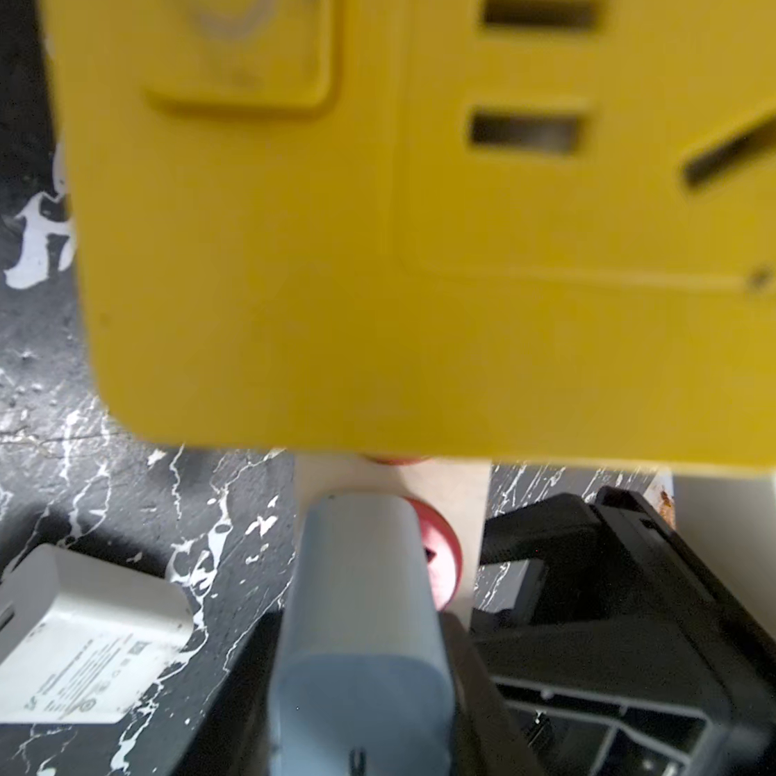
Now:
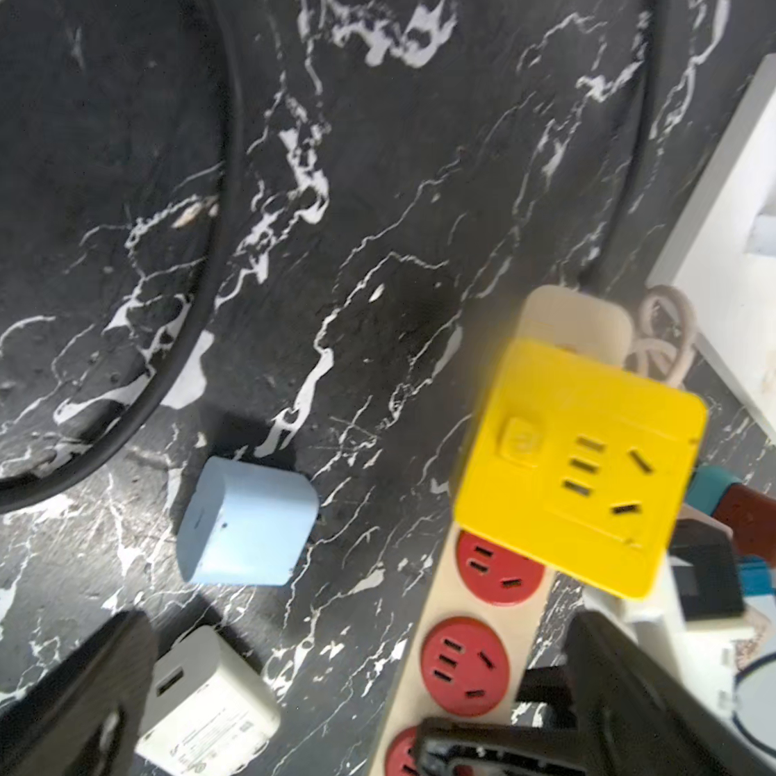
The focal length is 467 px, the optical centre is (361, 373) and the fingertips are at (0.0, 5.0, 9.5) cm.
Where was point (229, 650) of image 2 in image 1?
[91, 566]
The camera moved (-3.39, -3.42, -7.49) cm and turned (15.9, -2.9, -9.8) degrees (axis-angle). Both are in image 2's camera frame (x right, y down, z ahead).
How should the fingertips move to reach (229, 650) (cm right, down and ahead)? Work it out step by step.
Same point in image 1: (91, 566)
Lens distortion: small
Without the rotation = (91, 566) rotated by (-15.9, 2.9, 9.8) degrees = (39, 674)
Shift in x = 39 - 229 = -190 px
Pixels from centre = 39 - 361 = -322 px
Depth = (focal length × move right - pixels from centre × move ahead) / shift = (467 × (-3.39) - (-322) × (-7.49)) / (-190) = (-1583.13 - 2411.78) / (-190) = -3994.91 / (-190) = 21.0 cm
Right of the camera ≈ -6.0 cm
Down from the camera ≈ 11.7 cm
Offset = (right, down, depth) - fingertips = (-6.0, 11.7, 21.0) - (0.0, 5.0, 9.5) = (-6.0, 6.7, 11.5) cm
Between the fingers? no
